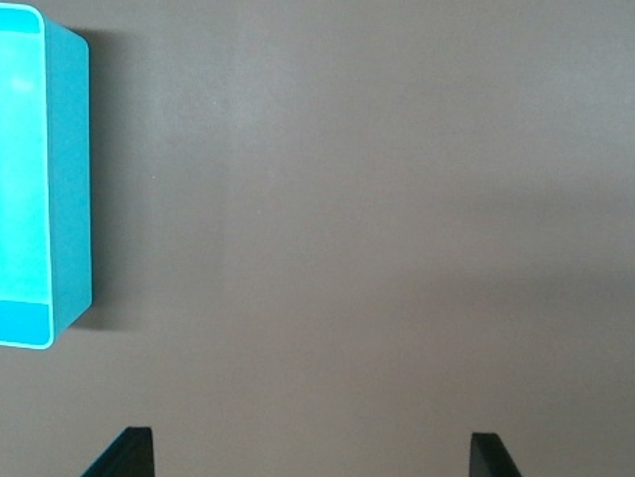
what depth is the spot at (82, 43) at
Reply in plain English.
It's about 22.8 in away.
Between the spot at (543, 92) and the spot at (159, 388), which is nearer the lens? Reply in plain English.
I'd say the spot at (543, 92).
Distance of the spot at (411, 461) from the lens? Reply in plain English.
Depth: 25.4 in.
Give me the depth of the spot at (487, 326). Reply in plain English.
Estimated at 24.1 in.
So how far is the spot at (159, 388) from the spot at (64, 24)? Reply in plain English.
Roughly 16.6 in in a straight line.
Range to the spot at (313, 130)? Reply in plain English.
Roughly 23.3 in.
